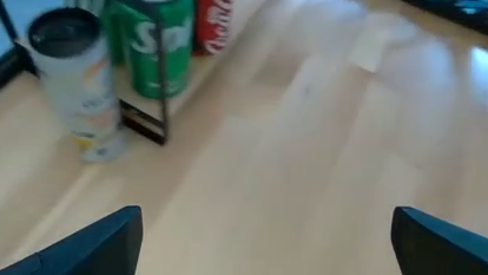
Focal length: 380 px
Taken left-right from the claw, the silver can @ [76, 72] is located 13 centimetres to the left.
